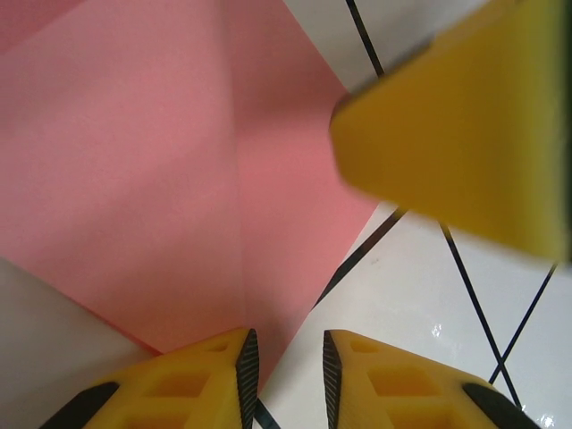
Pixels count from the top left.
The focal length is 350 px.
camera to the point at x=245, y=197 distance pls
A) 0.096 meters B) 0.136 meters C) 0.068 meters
A
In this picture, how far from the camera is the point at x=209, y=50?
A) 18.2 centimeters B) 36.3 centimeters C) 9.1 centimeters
C
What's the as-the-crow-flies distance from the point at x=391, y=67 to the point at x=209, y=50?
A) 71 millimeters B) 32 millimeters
A
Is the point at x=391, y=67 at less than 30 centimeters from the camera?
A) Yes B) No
A
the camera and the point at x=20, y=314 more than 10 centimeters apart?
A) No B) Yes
A
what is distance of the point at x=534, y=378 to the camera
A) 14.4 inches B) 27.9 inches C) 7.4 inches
C
